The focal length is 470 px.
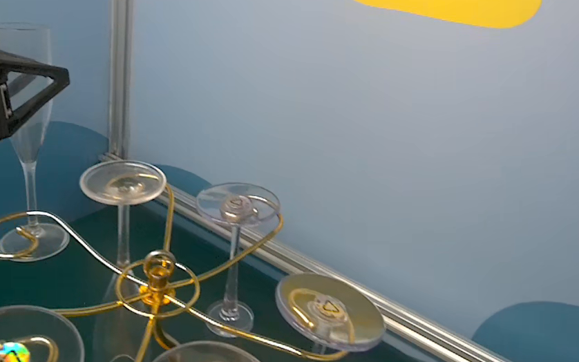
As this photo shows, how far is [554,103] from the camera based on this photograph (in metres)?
0.603

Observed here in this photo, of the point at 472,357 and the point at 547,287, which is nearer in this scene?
the point at 547,287

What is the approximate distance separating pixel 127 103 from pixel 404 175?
0.623 m

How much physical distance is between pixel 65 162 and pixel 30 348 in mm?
812

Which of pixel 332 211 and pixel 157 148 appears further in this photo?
pixel 157 148

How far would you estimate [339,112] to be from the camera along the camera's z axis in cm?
75.1

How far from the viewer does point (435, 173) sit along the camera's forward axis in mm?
701

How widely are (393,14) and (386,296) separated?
1.371 ft

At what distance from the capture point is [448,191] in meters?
0.700

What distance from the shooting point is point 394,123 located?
0.711 m

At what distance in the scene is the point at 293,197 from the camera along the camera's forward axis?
84.3 cm

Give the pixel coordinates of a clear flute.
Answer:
(17,46)

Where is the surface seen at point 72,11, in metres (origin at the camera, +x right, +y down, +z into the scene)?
(-0.428, -0.315, 0.849)

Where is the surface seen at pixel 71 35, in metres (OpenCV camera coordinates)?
(-0.437, -0.274, 0.863)

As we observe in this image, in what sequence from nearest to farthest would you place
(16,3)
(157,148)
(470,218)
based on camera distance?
(470,218)
(16,3)
(157,148)

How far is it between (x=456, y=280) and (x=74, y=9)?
812 millimetres

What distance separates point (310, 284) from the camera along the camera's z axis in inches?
13.10

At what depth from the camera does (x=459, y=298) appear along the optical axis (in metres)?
0.737
